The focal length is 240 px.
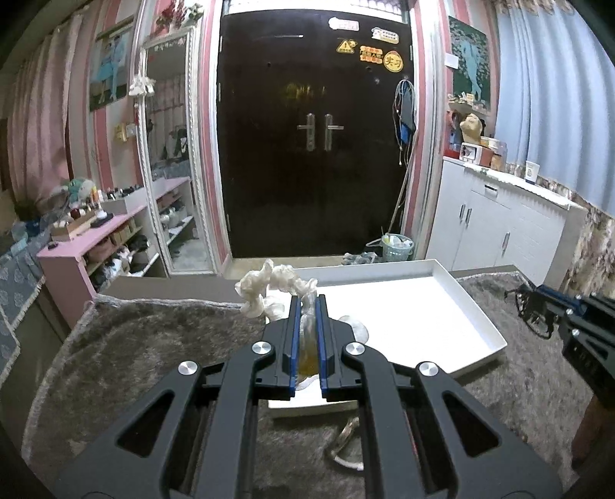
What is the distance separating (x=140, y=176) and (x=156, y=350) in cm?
142.5

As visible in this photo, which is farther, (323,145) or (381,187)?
(381,187)

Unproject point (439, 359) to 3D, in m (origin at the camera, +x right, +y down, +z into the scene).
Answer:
(0.179, 0.155, 0.258)

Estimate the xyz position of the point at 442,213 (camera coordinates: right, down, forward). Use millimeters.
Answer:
(912, -214, 1403)

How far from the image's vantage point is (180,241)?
1888 millimetres

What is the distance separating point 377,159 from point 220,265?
4.535 ft

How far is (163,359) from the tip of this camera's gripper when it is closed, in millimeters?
253

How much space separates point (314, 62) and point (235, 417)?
1771mm

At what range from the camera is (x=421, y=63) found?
1.190 meters

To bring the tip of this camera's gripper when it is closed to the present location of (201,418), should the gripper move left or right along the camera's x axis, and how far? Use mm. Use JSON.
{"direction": "left", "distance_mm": 33}

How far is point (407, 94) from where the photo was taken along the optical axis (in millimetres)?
1366

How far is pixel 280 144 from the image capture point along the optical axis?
60.31 inches

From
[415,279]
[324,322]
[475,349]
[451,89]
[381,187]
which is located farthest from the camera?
[381,187]

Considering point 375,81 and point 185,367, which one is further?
point 375,81

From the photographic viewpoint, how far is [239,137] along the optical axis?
148.3 cm

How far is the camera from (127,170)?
3.890ft

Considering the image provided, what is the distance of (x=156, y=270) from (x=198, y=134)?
981 millimetres

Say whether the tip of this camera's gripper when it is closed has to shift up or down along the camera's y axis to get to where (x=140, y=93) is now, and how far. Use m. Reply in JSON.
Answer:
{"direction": "up", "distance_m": 0.926}

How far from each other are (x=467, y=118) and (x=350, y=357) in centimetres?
168.5

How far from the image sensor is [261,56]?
47.84 inches

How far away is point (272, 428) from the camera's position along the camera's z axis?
0.190 metres

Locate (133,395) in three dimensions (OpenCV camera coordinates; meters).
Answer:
(-0.213, 0.185, 0.187)

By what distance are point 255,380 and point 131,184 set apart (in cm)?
171.2

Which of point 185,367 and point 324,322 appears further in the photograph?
point 324,322

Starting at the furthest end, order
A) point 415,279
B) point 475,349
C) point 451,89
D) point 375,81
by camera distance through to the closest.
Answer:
point 375,81
point 451,89
point 415,279
point 475,349

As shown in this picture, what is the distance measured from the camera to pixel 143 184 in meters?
1.217

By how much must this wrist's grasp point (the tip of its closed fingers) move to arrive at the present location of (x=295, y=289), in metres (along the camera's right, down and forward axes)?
(-0.006, -0.010, 0.001)
